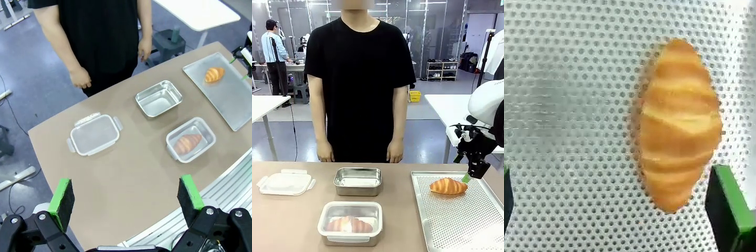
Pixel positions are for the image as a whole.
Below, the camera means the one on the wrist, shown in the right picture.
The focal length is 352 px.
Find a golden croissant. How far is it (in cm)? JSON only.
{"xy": [679, 123], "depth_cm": 25.4}
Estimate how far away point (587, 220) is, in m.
0.294
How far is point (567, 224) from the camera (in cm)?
29.2
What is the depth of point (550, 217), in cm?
28.8
